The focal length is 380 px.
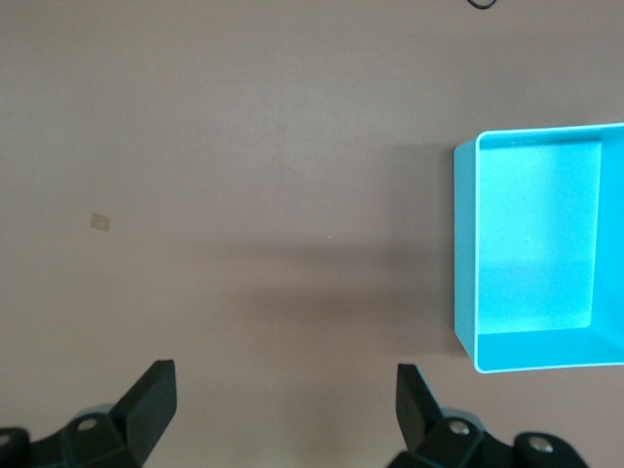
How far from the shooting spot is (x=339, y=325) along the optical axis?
60.5cm

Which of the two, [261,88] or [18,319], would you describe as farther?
[18,319]

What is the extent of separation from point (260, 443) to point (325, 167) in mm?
471

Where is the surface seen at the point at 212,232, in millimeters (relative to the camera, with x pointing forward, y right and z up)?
(583, -158, 5)

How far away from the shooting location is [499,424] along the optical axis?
2.069 ft

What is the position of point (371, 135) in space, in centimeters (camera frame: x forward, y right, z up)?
(56.3, 8.6, 15.0)

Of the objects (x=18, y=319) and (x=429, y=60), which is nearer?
(x=429, y=60)

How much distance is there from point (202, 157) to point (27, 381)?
1.553ft

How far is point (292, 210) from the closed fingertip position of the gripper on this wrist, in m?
0.427

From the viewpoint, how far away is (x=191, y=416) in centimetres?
62.7

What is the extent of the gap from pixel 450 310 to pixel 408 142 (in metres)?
0.273

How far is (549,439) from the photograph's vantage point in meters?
0.096

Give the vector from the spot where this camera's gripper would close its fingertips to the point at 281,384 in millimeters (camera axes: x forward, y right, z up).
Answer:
(456, -44, -186)

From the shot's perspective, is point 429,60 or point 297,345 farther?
point 297,345

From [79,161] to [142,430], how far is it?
56.6 centimetres

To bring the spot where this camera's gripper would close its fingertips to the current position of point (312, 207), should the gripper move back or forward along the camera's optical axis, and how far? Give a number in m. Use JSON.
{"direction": "forward", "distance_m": 0.415}

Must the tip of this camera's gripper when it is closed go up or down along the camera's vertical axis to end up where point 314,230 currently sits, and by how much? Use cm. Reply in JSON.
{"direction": "up", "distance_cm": 6.7}

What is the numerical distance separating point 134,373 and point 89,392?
0.084 metres

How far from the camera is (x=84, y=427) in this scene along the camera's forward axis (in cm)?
10.4

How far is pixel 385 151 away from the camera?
567mm

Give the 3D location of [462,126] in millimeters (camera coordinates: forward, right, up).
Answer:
(562, 222, 164)

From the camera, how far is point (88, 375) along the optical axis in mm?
616

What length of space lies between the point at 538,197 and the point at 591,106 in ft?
0.499

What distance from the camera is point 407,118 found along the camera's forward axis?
56.0cm

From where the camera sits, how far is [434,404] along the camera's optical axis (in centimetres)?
11.8
